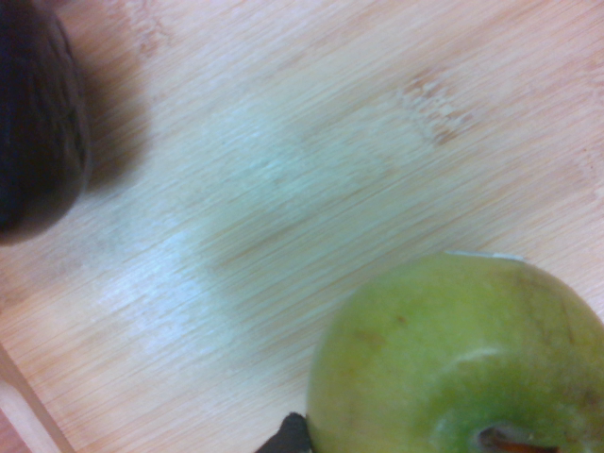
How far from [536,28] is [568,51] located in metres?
0.01

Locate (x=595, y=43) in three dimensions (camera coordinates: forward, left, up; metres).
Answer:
(0.155, -0.079, 0.050)

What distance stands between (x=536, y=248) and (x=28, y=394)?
0.15 metres

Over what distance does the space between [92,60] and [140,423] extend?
105 millimetres

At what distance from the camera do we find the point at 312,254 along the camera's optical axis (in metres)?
0.16

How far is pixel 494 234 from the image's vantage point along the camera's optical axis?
16.3cm

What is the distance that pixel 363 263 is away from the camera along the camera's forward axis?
16.4 centimetres

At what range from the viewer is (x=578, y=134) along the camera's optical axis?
15.8 cm

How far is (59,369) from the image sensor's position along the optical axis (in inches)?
6.63

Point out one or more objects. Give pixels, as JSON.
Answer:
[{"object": "apple", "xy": [452, 360]}]

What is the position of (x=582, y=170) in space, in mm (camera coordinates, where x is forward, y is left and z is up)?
(160, -78, 16)

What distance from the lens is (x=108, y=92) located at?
15.6cm

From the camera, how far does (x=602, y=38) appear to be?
15.5cm

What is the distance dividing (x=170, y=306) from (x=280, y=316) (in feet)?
0.10

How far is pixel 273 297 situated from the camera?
0.17 metres
